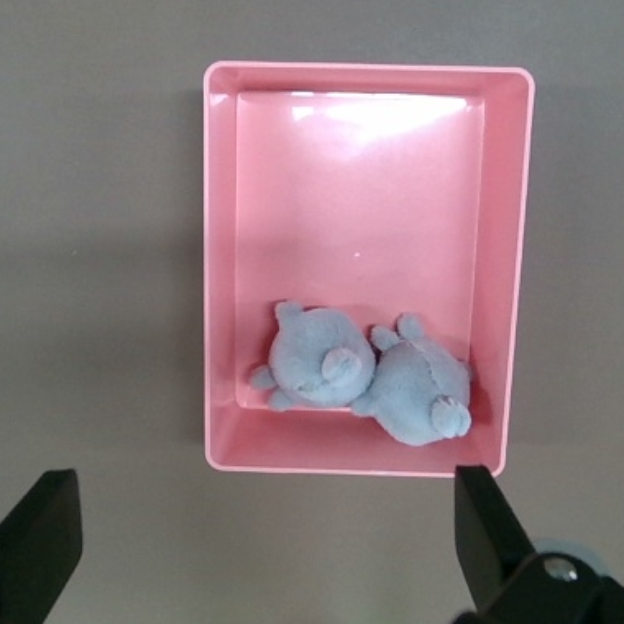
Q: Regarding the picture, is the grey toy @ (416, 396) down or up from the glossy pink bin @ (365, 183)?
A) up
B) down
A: B) down
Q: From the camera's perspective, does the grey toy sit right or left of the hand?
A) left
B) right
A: B) right
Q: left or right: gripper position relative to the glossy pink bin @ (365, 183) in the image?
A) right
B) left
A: B) left
